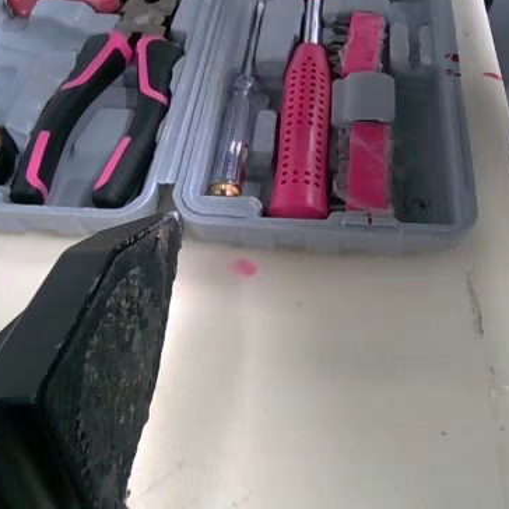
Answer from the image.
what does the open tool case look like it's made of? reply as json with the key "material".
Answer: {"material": "plastic"}
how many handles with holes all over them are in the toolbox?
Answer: there is one handle covered in holes.
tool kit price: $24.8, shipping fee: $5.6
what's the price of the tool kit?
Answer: it's $24.8
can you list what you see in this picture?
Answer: there's an open grey tool case holding a pink-handled driver, a thin clear-handled tester, a tool with black and pink handles and pink bit holders, all on a whitish surface with a black gripper finger in front.
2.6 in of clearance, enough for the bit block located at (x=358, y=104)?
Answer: Yes
